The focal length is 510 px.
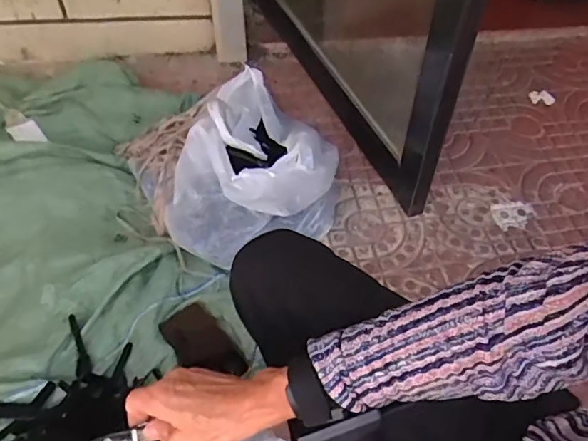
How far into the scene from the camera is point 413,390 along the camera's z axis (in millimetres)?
368

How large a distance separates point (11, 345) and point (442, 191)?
89.9 cm

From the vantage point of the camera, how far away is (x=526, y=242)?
1.07 m

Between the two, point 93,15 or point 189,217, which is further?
point 93,15

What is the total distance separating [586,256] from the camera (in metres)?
0.29

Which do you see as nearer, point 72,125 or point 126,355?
point 126,355

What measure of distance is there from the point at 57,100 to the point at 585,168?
51.28 inches

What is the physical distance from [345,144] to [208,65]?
449mm

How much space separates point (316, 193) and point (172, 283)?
31.1 cm

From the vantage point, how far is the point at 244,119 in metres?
1.10

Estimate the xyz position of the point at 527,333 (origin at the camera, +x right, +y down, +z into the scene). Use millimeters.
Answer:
(155, 75, 323)

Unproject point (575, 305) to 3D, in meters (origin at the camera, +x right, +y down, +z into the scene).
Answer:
(0.164, 0.050, 0.281)

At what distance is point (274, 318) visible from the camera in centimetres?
47.2

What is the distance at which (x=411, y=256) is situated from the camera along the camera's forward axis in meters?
1.03

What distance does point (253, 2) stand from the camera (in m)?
1.52

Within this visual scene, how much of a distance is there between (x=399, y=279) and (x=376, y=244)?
11.2 cm

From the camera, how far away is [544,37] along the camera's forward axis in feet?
5.94

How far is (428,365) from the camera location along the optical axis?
0.35 m

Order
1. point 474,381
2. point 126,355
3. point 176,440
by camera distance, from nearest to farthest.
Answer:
point 474,381 < point 176,440 < point 126,355

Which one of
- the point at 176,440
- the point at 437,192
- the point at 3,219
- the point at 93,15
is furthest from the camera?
the point at 93,15

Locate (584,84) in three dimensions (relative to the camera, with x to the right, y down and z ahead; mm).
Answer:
(948, -445, 1587)

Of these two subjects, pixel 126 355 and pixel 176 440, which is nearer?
pixel 176 440

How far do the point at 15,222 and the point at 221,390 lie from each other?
0.79 meters
